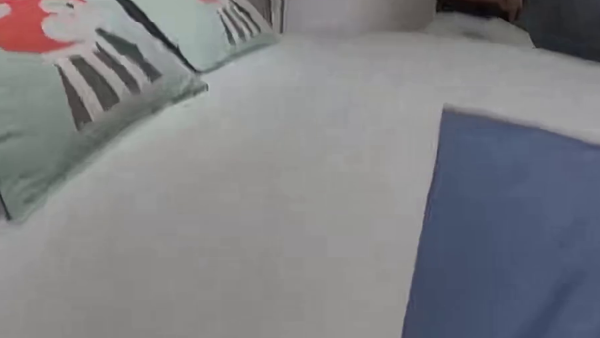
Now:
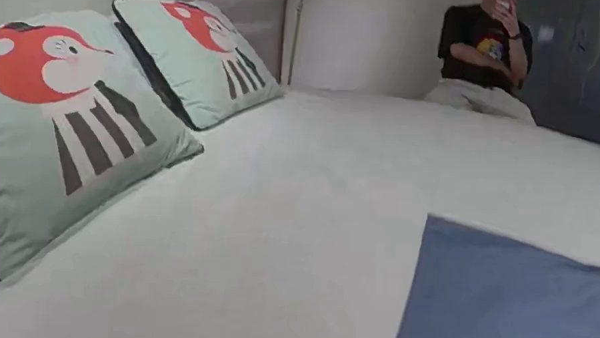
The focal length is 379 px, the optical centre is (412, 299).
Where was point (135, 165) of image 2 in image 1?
[142, 101]
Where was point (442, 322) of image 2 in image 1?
[471, 186]
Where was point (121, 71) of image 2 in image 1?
[118, 20]
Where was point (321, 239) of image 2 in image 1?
[339, 133]
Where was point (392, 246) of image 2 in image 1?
[411, 134]
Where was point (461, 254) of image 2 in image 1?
[481, 137]
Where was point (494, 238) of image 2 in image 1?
[511, 126]
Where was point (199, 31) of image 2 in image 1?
out of view
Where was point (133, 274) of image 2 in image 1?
[149, 183]
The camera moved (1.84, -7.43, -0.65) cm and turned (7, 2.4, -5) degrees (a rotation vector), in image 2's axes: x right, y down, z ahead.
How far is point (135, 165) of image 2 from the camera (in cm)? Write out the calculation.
Same point in image 1: (142, 101)
Lens distortion: too large to triangulate
Depth by eye ≈ 41.9 cm
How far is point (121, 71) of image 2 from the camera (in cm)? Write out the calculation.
Same point in image 1: (118, 20)
Lens distortion: too large to triangulate
Depth by eye ≈ 40.3 cm
